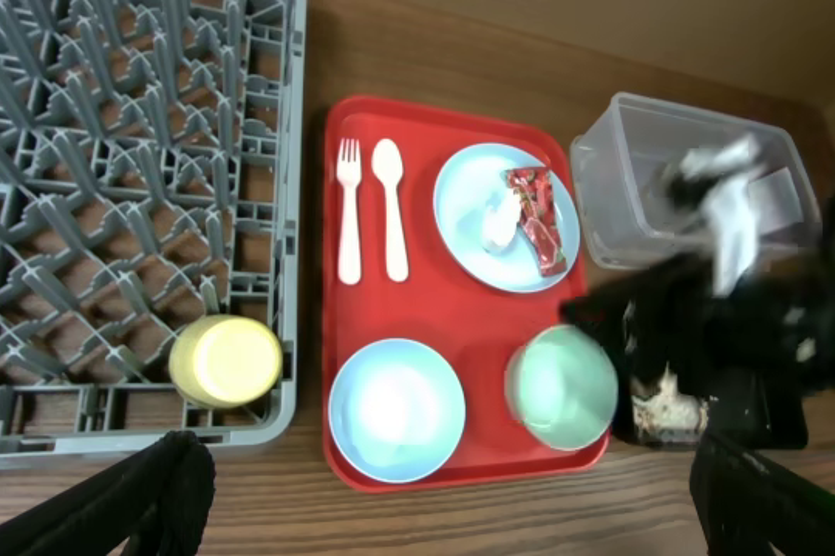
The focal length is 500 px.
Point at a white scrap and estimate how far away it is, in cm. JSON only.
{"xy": [494, 224], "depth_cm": 55.8}
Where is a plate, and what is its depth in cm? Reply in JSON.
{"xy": [467, 184], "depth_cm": 57.2}
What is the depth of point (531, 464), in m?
0.496
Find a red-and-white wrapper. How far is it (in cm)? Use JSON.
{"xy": [541, 220], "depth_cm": 58.4}
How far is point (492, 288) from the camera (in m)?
0.545
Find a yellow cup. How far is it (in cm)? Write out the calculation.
Position in the image: (226, 359)
Opposite edges: (169, 361), (282, 361)
Size in the image = 282 - 169 = 113 px
True size ≈ 7.3 cm
Distance = focal length · true size / size in the image = 500 · 7.3 / 113 = 32.3 cm
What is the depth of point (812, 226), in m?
0.638
